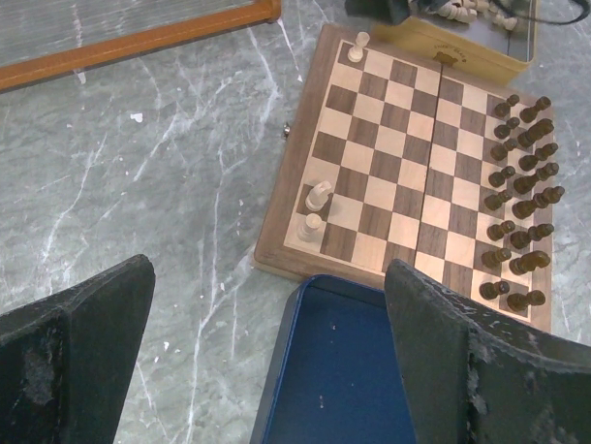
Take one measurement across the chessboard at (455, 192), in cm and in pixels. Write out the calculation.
Actual size ≈ 28.6 cm
Opposite edges: (286, 144), (550, 220)
Apparent size = √((550 - 286)² + (220 - 144)²) = 275 px
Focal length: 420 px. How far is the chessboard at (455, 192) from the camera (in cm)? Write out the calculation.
Distance = focal length × actual size / apparent size = 420 × 28.6 / 275 = 43.7 cm
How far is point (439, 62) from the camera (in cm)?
48.1
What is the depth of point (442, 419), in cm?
9.5
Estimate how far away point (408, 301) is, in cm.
12.0
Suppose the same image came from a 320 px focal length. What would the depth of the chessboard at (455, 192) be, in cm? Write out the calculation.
Distance = focal length × actual size / apparent size = 320 × 28.6 / 275 = 33.3 cm
